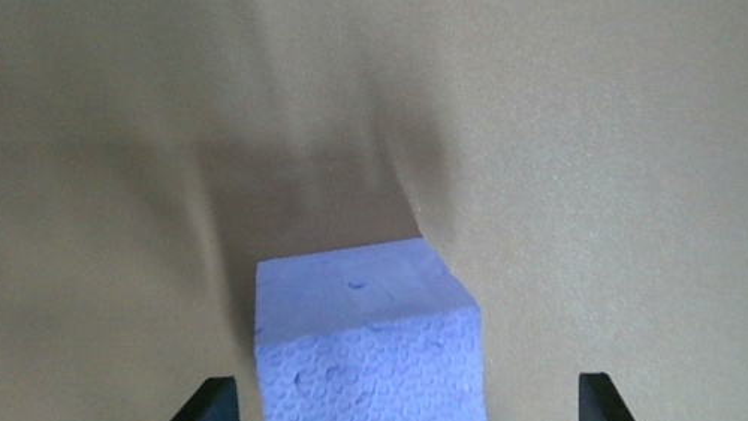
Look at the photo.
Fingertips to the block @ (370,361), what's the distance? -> 1.8 centimeters
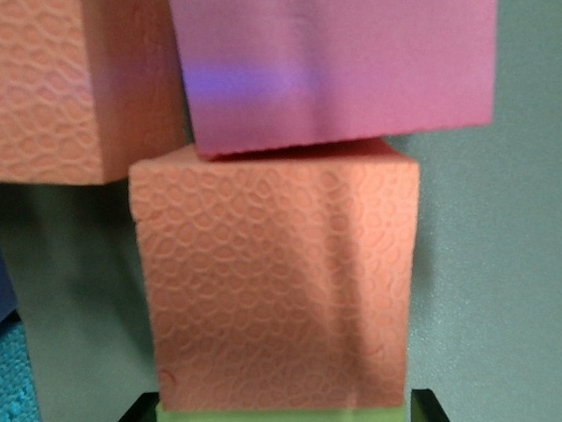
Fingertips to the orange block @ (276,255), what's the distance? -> 9.2 centimeters
